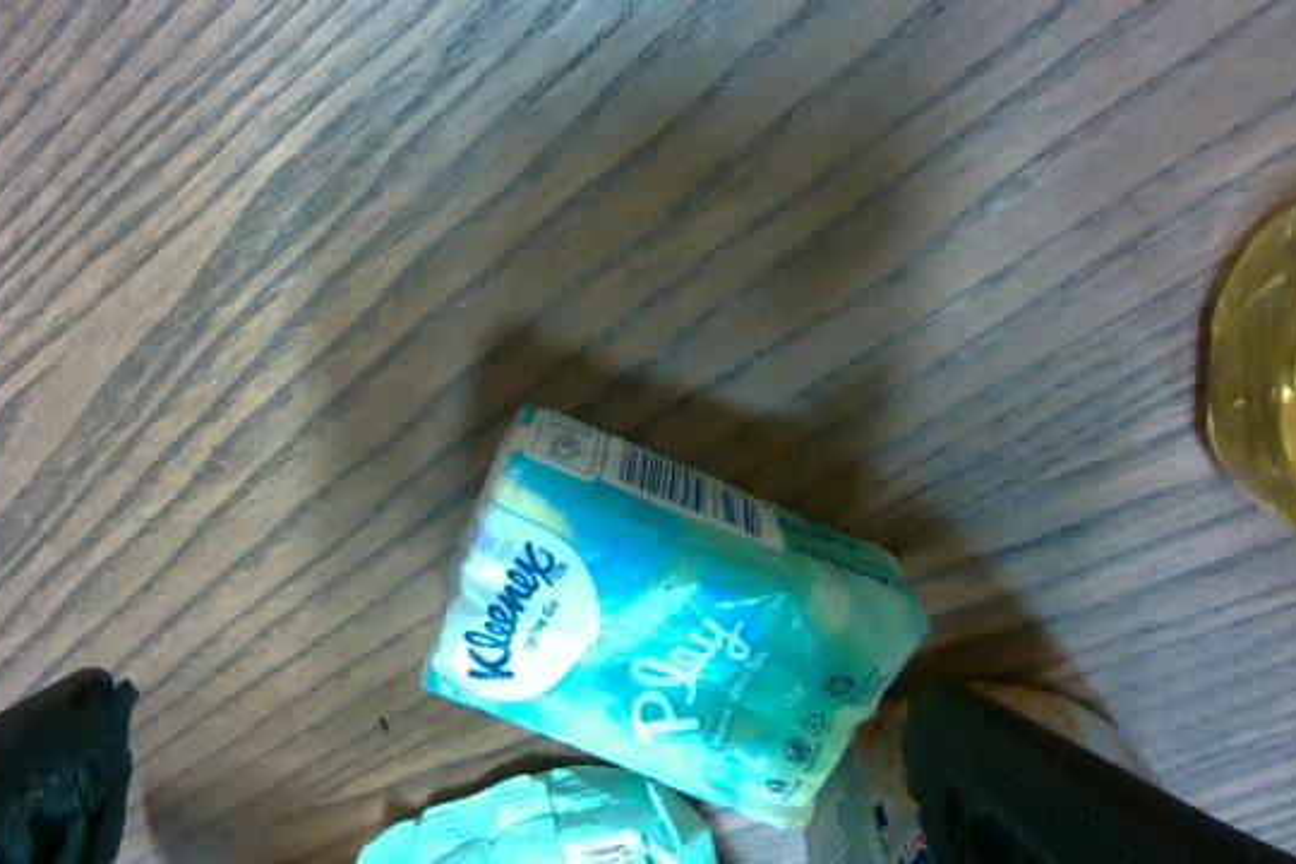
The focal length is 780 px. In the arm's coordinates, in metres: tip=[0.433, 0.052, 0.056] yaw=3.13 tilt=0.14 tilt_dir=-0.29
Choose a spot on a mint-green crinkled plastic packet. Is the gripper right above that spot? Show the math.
Mint-green crinkled plastic packet: pixel (678, 627)
Where the gripper would land: (563, 563)
Error right in the image: about 0.019 m
Error up in the image: about -0.010 m
Image right, in the arm's axes = (cos(yaw), sin(yaw)) = (cos(3.13), sin(3.13)) = (-1.000, 0.012)
Image up, in the arm's axes = (-sin(yaw), cos(yaw)) = (-0.012, -1.000)
Move = error right * image right + error up * image up = 0.019 * (-1.000, 0.012) + (-0.010) * (-0.012, -1.000) = (-0.019, 0.010) m
New position = tip + move = (0.433, 0.052) + (-0.019, 0.010) = (0.414, 0.062) m
Length of the move = sqrt((-0.019)^2 + 0.010^2) = 0.021 m
Lined up (within 0.02 m)? 0.021 >= 0.02, so no
